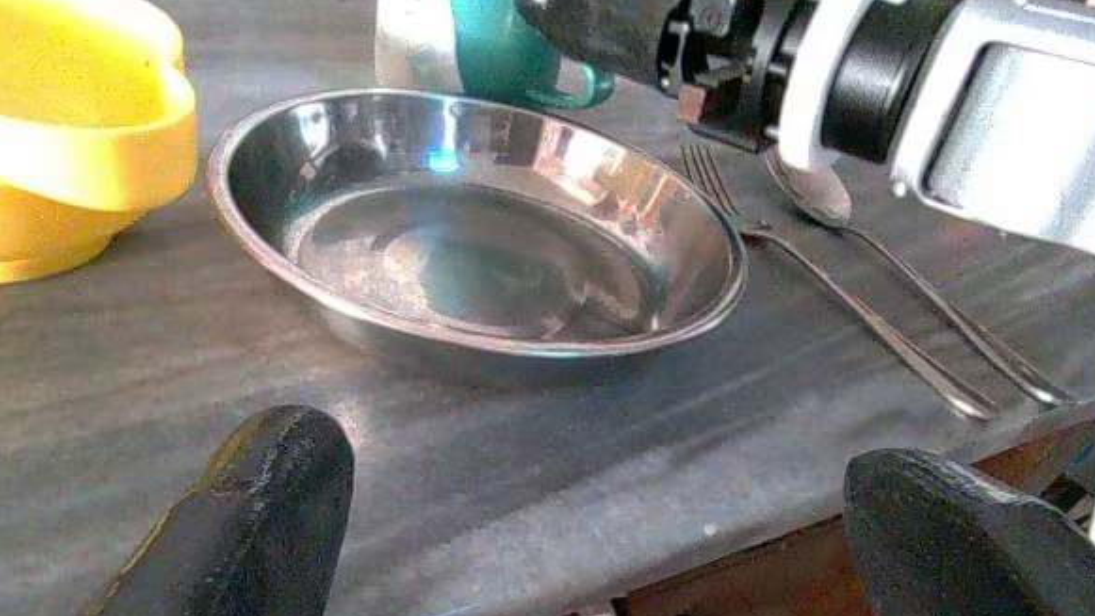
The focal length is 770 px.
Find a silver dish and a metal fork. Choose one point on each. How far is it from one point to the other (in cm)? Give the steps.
Silver dish: at (479, 242), depth ≈ 26.2 cm
Metal fork: at (952, 389), depth ≈ 26.0 cm
Offset across the image ≈ 17.0 cm
Depth offset = 26.2 - 26.0 = 0.2 cm
Straight-line distance = √(offset across the image² + depth offset²) = √(17.0² + 0.2²) = 17.0 cm
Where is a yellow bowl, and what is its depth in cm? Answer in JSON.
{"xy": [36, 181], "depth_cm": 16.2}
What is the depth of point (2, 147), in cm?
15.5
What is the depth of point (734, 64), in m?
0.22
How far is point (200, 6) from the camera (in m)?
0.38
